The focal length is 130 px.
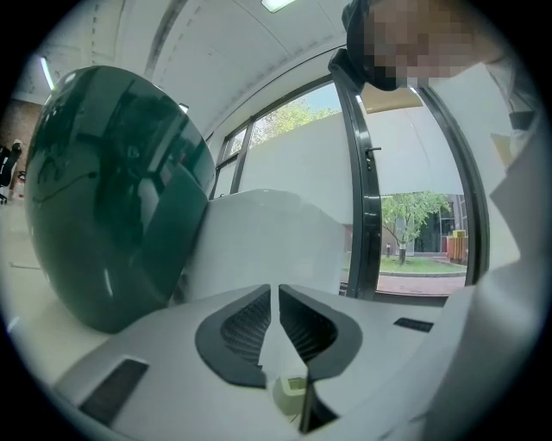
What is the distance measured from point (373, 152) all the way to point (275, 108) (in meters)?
2.435

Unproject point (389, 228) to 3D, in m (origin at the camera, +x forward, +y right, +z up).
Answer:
(0.865, 0.916, -0.079)

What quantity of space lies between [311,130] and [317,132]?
12.3 cm

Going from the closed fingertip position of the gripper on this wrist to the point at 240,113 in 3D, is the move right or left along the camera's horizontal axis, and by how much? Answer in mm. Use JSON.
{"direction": "left", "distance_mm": 934}

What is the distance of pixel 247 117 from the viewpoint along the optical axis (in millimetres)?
2876

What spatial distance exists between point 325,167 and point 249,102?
8.725 feet

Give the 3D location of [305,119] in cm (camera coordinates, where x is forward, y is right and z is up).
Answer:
(172.9, 45.8, 156.8)

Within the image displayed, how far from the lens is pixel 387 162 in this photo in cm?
94.7

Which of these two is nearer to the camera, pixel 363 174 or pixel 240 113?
pixel 363 174

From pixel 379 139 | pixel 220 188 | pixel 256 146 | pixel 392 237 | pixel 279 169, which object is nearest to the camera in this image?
pixel 392 237

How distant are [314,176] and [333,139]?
0.543 meters

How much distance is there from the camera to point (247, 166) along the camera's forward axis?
7.858 ft

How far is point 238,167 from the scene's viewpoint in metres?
2.470

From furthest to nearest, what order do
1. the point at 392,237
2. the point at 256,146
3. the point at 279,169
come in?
the point at 256,146 > the point at 279,169 > the point at 392,237

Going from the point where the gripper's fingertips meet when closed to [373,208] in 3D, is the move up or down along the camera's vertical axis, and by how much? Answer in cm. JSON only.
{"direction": "up", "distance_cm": 14.5}

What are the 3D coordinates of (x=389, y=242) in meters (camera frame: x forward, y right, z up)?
(0.845, 0.902, -0.188)

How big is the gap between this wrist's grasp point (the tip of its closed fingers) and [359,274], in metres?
1.008

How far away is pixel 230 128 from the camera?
3.298 meters

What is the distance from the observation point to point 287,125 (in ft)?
6.434

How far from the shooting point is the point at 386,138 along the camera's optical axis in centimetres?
96.7

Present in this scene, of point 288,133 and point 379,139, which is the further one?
point 288,133

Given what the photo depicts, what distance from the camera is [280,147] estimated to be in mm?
1922

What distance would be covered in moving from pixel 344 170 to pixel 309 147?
0.622m

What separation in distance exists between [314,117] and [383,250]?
6.436 feet

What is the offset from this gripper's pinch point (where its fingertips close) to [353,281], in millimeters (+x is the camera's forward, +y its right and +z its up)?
(725, 561, -410)

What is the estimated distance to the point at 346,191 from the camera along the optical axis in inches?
45.96

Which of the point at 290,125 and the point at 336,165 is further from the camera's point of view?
the point at 290,125
